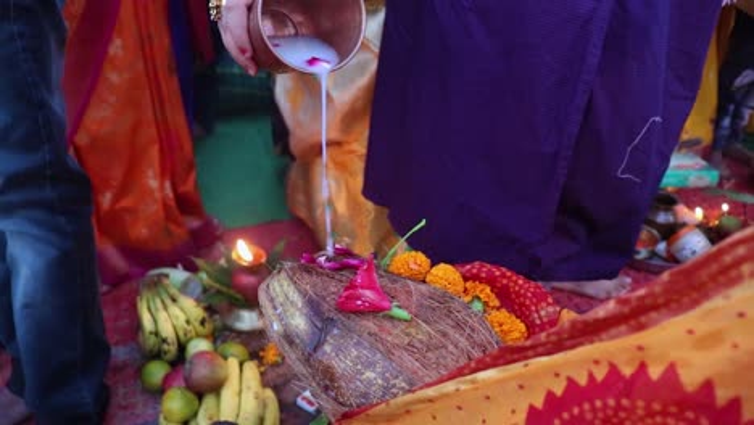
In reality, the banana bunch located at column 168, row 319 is 0.4 ft wide.
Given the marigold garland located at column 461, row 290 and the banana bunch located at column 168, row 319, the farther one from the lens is the banana bunch.
